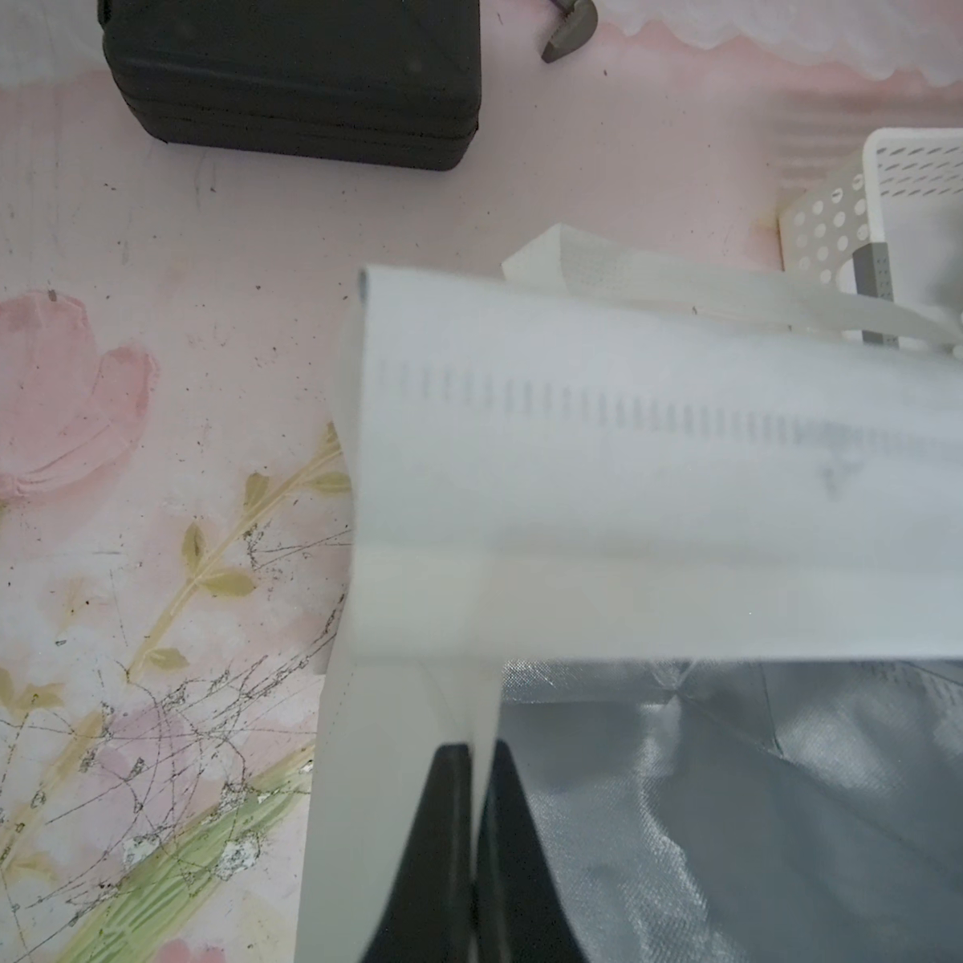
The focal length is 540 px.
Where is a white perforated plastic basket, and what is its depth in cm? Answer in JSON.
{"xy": [931, 195], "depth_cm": 40.6}
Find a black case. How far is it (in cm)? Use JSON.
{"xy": [315, 78], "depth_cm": 27.3}
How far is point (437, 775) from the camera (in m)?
0.082
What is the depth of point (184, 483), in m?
0.310
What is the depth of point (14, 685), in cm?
28.7
